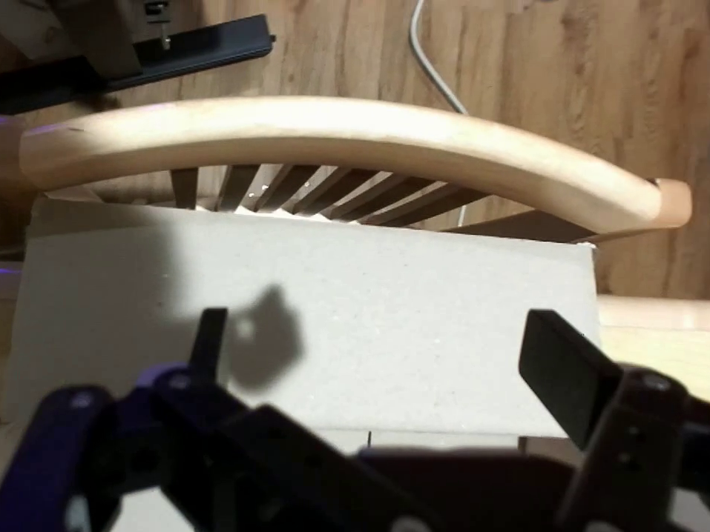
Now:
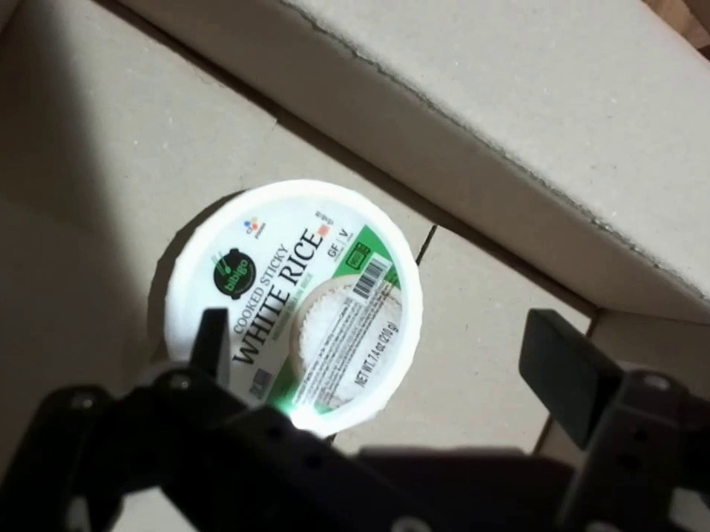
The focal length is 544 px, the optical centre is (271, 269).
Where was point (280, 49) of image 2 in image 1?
hidden
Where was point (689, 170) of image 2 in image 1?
hidden
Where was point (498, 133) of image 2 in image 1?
[409, 426]
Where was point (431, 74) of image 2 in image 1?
[351, 414]
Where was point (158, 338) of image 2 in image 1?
out of view
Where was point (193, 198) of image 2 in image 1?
hidden
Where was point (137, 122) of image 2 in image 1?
hidden
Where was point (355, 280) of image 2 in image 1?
hidden
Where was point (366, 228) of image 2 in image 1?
hidden
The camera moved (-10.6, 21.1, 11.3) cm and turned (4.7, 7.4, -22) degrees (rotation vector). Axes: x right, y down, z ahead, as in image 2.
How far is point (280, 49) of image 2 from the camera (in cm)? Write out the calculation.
Match in image 1: hidden, so can't triangulate
Depth by eye ≈ 24.6 cm
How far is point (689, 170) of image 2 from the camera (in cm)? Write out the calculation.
Match in image 1: hidden, so can't triangulate
Depth by eye ≈ 27.3 cm
